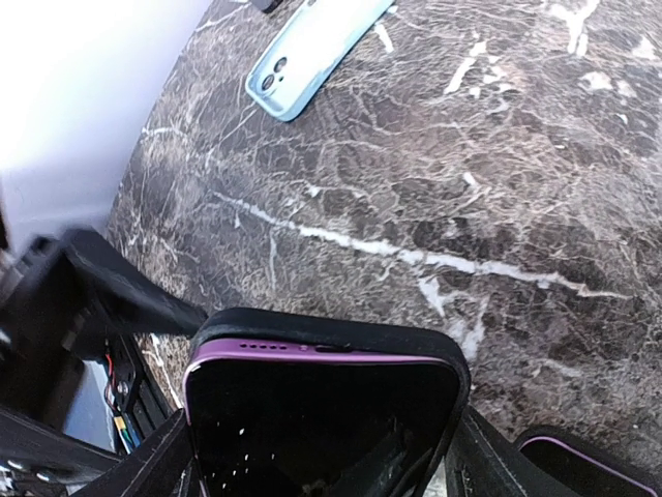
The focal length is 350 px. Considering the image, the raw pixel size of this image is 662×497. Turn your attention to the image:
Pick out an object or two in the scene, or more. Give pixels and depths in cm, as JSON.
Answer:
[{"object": "table", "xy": [498, 187], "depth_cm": 14.4}, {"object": "purple-edged phone", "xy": [321, 414], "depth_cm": 7.9}, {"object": "light blue case", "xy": [310, 52], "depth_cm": 23.6}, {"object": "phone case", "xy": [331, 322], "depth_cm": 8.6}]

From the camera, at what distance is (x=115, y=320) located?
158mm

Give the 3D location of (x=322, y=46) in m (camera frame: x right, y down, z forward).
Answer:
(0.000, -0.148, 0.230)

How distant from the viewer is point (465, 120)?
0.159 metres

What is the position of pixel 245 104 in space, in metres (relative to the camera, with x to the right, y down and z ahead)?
(-0.065, -0.124, 0.281)

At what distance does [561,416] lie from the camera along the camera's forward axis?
10.8cm

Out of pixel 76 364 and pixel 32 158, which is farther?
pixel 32 158

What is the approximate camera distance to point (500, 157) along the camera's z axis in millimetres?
145

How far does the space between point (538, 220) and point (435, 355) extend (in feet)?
0.299

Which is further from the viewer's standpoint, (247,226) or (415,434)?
(247,226)

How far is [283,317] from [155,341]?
10.60 inches

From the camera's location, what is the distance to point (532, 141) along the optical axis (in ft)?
0.448

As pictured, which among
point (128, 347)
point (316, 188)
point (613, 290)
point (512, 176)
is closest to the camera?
point (613, 290)

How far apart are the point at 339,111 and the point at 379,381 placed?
179mm

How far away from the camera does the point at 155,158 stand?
381 mm

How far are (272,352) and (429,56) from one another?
0.184m

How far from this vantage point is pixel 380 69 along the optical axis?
0.651ft

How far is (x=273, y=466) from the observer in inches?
3.24
